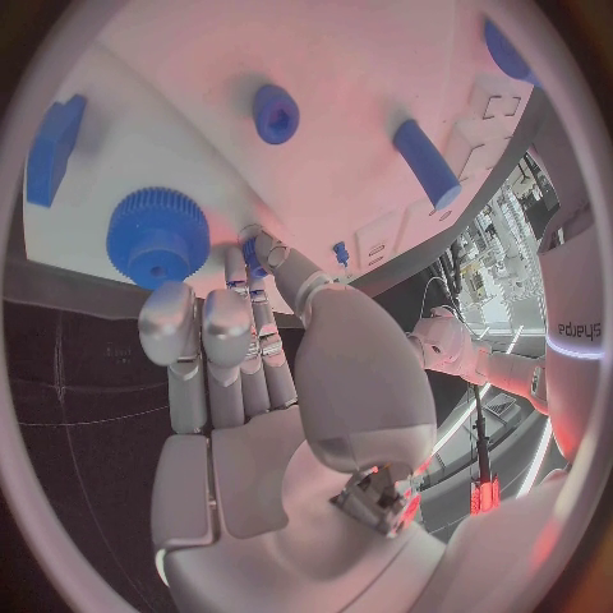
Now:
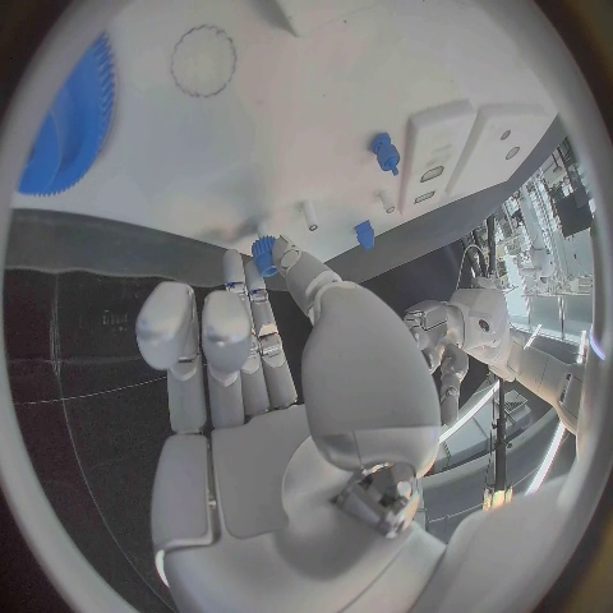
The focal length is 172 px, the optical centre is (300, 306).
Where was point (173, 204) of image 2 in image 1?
[216, 288]
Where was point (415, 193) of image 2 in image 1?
[367, 260]
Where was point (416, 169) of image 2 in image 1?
[363, 252]
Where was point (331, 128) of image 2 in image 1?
[308, 249]
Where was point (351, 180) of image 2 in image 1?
[321, 264]
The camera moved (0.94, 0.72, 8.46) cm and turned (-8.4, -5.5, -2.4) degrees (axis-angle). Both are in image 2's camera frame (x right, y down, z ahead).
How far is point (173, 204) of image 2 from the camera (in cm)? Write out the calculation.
Match in image 1: (216, 288)
Lens distortion: too large to triangulate
Estimated depth ≈ 8.0 cm
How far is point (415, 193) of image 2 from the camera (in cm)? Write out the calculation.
Match in image 1: (367, 260)
Lens distortion: too large to triangulate
Estimated depth ≈ 13.3 cm
